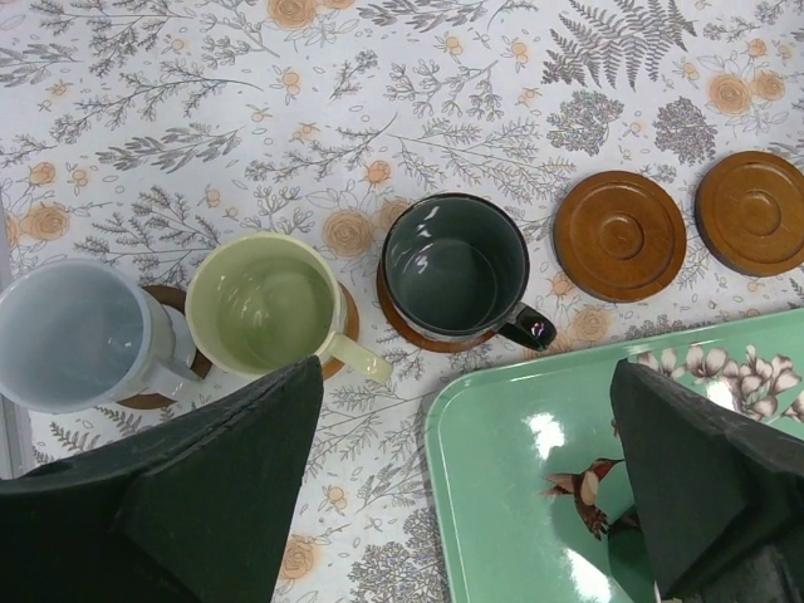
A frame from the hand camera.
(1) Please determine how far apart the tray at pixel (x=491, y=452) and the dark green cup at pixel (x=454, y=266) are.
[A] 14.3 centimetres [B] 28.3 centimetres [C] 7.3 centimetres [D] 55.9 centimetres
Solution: [A]
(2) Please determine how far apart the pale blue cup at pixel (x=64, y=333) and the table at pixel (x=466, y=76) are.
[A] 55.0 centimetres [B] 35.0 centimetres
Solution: [B]
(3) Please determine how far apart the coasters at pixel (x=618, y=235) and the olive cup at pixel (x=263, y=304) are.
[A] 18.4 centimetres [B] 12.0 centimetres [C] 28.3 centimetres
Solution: [C]
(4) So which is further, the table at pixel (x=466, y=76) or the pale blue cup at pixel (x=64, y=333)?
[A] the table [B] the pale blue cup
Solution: [A]
